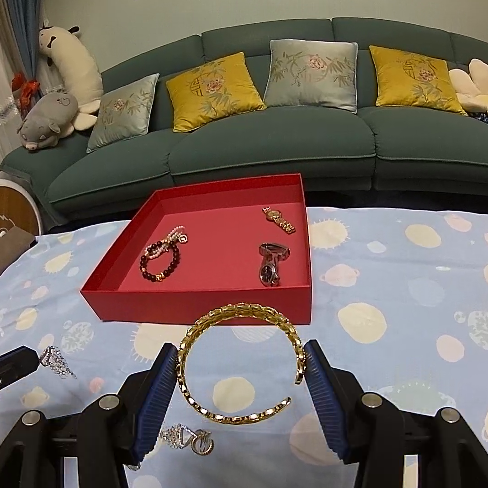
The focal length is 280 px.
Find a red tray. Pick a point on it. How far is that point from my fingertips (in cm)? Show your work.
Where the fingertips would meet: at (240, 350), depth ≈ 12.9 cm
Red tray: at (192, 305), depth ≈ 25.5 cm
Forward = object depth − fingertip depth = 25.5 − 12.9 = 12.6 cm
Right of the fingertips ≈ -4.3 cm
Down from the fingertips ≈ -0.7 cm
Total distance = √(forward² + right² + down²) = √(12.6² + (-4.3)² + (-0.7)²) = 13.3 cm
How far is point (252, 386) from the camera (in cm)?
21.5
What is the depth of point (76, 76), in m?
1.283
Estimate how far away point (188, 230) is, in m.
0.417
